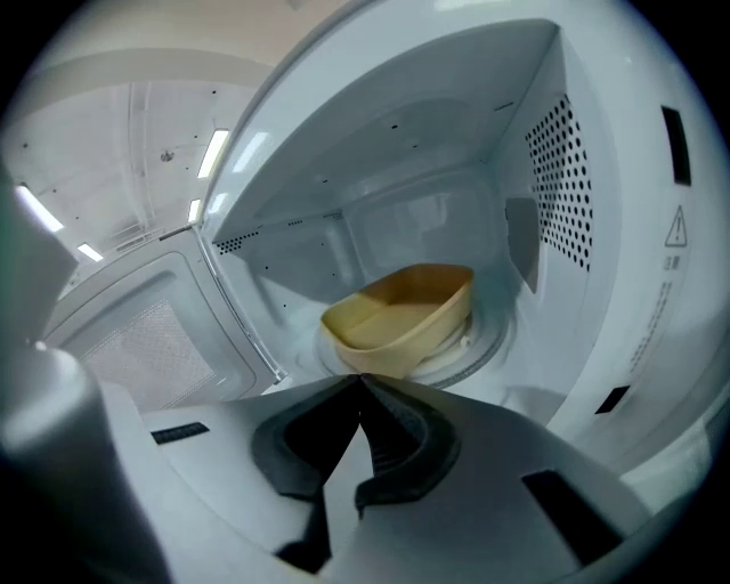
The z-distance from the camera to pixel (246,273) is 8.0 inches.
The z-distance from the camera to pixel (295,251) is 11.0 inches.
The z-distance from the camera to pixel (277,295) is 9.6 inches.
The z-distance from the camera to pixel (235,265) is 7.5 inches.
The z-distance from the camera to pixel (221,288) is 7.1 inches.
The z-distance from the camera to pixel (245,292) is 8.0 inches.
